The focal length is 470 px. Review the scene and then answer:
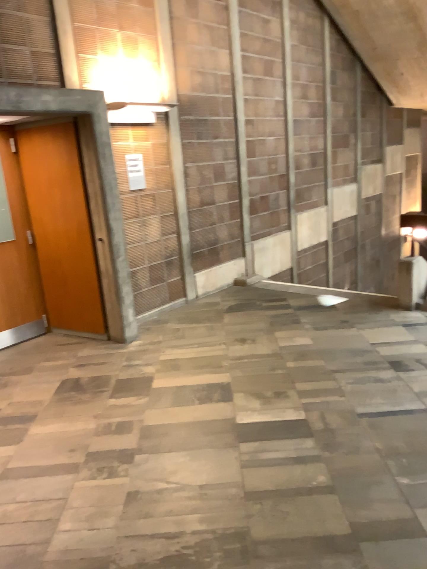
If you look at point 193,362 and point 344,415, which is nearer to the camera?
point 344,415

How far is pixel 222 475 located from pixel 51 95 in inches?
121

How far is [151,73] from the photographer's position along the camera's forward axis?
481 cm

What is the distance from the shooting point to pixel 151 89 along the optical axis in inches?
190

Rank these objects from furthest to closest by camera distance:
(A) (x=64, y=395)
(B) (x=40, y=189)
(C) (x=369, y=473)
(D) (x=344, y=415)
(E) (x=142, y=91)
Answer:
(E) (x=142, y=91) > (B) (x=40, y=189) > (A) (x=64, y=395) > (D) (x=344, y=415) > (C) (x=369, y=473)

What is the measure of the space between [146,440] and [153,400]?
496 mm

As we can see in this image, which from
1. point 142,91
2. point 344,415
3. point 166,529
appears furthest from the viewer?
point 142,91

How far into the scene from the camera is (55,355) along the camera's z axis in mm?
4273

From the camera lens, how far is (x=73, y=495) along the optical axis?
241cm

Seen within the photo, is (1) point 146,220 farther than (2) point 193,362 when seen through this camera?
Yes

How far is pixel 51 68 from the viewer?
13.1ft

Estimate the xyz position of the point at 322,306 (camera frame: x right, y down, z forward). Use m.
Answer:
(1.16, 0.30, 4.94)

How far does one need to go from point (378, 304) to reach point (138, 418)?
2920mm

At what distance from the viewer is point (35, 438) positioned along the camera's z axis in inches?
117

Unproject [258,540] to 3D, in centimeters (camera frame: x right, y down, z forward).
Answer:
(20, 114, 205)

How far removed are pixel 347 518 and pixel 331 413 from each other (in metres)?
0.89

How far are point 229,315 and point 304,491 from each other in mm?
2672

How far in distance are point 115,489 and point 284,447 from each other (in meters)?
0.95

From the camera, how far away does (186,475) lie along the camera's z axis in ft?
8.17

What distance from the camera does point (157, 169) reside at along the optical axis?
492 centimetres

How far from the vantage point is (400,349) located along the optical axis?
3805 mm

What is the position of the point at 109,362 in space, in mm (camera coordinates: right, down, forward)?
(-891, 723, 4035)

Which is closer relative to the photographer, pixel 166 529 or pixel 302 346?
pixel 166 529
